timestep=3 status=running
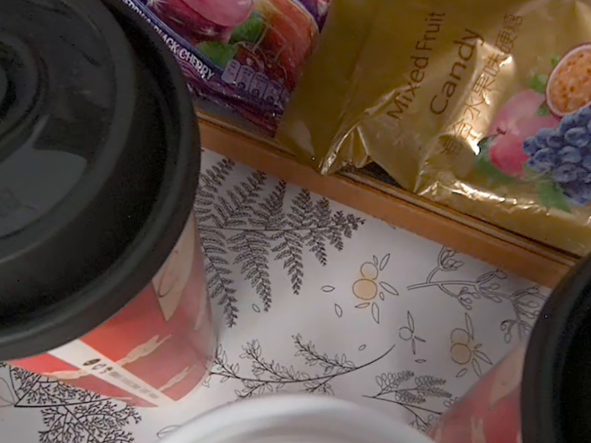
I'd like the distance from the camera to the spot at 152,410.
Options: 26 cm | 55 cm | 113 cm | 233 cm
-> 26 cm
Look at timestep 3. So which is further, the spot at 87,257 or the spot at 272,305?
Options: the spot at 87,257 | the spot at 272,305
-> the spot at 272,305
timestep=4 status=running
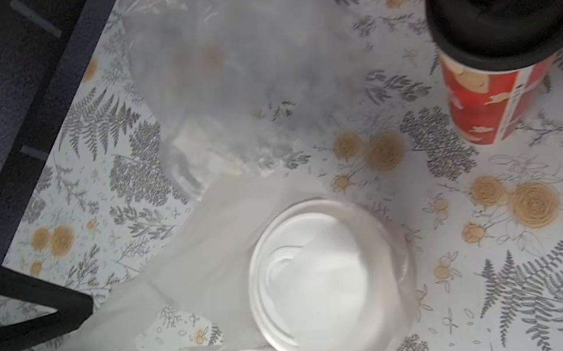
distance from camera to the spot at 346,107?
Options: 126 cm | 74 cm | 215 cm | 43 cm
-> 43 cm
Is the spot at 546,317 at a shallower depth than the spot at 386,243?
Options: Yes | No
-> No
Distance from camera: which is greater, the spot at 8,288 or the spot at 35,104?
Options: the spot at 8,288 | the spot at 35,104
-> the spot at 35,104
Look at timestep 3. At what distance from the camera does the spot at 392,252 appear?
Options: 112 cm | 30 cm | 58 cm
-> 30 cm
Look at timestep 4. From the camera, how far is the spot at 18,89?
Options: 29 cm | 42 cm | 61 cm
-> 61 cm
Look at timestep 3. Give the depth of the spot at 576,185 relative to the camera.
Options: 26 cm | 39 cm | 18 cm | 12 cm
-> 26 cm
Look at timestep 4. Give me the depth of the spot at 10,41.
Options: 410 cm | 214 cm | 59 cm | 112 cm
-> 59 cm
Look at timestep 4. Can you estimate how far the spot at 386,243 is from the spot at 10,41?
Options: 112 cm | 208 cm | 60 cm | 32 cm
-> 60 cm
